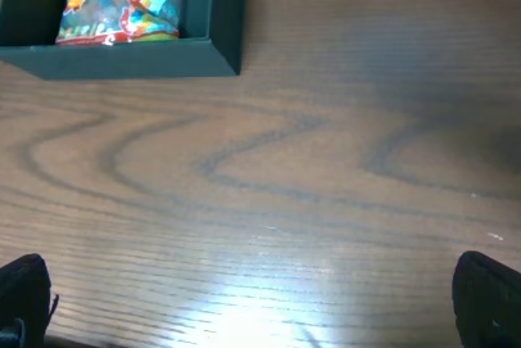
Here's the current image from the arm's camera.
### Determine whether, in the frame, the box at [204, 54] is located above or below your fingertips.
The box at [204, 54] appears above the fingertips in the frame.

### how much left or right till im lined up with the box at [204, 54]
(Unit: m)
Estimate: 0.033 m left.

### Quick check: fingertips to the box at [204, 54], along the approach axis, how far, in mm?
About 248 mm, forward only.

